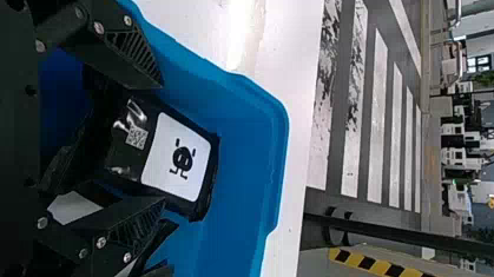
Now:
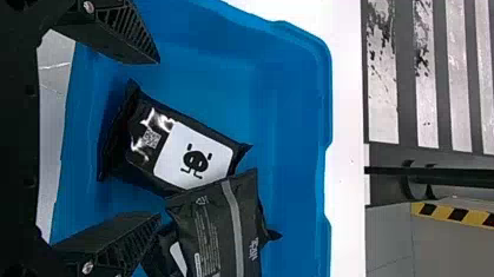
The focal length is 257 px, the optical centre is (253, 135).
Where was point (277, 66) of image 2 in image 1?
[226, 121]
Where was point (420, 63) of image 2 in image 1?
[350, 119]
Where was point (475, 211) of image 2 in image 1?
[380, 261]
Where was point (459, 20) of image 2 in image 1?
[382, 89]
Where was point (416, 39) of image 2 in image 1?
[350, 98]
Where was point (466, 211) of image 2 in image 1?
[373, 261]
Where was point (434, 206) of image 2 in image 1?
[348, 253]
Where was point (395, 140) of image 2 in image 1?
[323, 187]
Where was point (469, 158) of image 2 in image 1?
[378, 209]
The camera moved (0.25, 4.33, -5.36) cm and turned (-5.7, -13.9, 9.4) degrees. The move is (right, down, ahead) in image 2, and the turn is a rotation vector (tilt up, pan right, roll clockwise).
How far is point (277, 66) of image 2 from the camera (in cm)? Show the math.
Match in image 1: (226, 121)
Lens distortion: small
Corrected for the turn = (226, 121) rotated by (5.7, 13.9, -9.4) degrees = (284, 95)
Parallax in y = 95 - 66 = 29 px
Pixels from centre = 95 - 135 = -40 px
Depth = (focal length × move down - pixels from centre × move ahead) / parallax = (257 × 4.33 - (-40) × (-5.36)) / 29 = (1112.81 - 214.4) / 29 = 898.41 / 29 = 31.0 cm
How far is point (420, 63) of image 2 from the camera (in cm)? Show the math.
Match in image 1: (350, 119)
Lens distortion: small
Corrected for the turn = (350, 119) rotated by (5.7, 13.9, -9.4) degrees = (425, 65)
Parallax in x = 425 - 420 = 5 px, too small to triangulate
Estimated depth ≈ 229.2 cm
